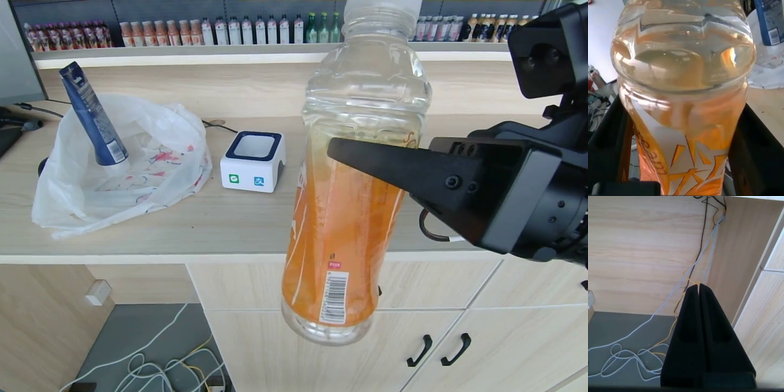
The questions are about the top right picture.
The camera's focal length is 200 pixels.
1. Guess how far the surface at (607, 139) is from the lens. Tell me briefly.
Roughly 0.081 metres from the viewpoint.
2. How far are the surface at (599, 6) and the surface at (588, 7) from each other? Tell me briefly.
It's about 0.189 metres.
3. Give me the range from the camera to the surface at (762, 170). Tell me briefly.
About 0.075 metres.
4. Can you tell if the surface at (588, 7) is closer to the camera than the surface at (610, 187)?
No
